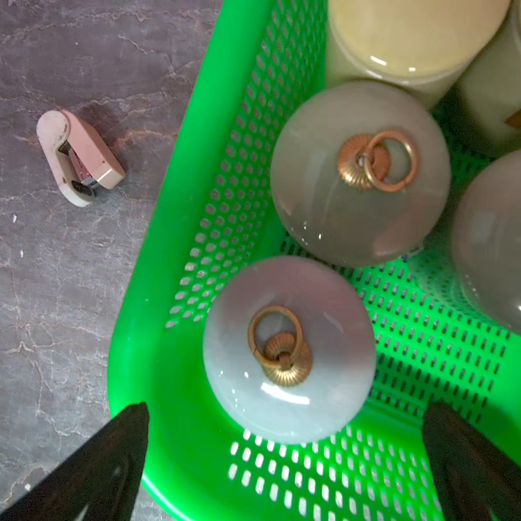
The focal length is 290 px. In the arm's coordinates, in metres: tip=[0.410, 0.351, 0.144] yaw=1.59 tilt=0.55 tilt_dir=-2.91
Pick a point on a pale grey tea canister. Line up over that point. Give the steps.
Pale grey tea canister: at (288, 352)
Where the gripper would land: (292, 385)
Error right in the image ~ -0.002 m
Error up in the image ~ 0.014 m
Image right, in the arm's axes = (cos(yaw), sin(yaw)) = (cos(1.59), sin(1.59)) = (-0.019, 1.000)
Image up, in the arm's axes = (-sin(yaw), cos(yaw)) = (-1.000, -0.019)
Move = error right * image right + error up * image up = -0.002 * (-0.019, 1.000) + 0.014 * (-1.000, -0.019) = (-0.014, -0.002) m
New position = tip + move = (0.410, 0.351) + (-0.014, -0.002) = (0.396, 0.349) m
Length of the move = sqrt((-0.014)**2 + (-0.002)**2) = 0.014 m
Already lined up (within 0.02 m)? 0.014 < 0.02, so yes
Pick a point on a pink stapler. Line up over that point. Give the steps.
Pink stapler: at (78, 158)
Where the gripper would land: (292, 385)
Error right in the image ~ -0.176 m
Error up in the image ~ 0.130 m
Image right, in the arm's axes = (cos(yaw), sin(yaw)) = (cos(1.59), sin(1.59)) = (-0.019, 1.000)
Image up, in the arm's axes = (-sin(yaw), cos(yaw)) = (-1.000, -0.019)
Move = error right * image right + error up * image up = -0.176 * (-0.019, 1.000) + 0.130 * (-1.000, -0.019) = (-0.127, -0.178) m
New position = tip + move = (0.410, 0.351) + (-0.127, -0.178) = (0.283, 0.173) m
Length of the move = sqrt((-0.127)**2 + (-0.178)**2) = 0.219 m
Already lined up (within 0.02 m)? 0.219 >= 0.02, so no
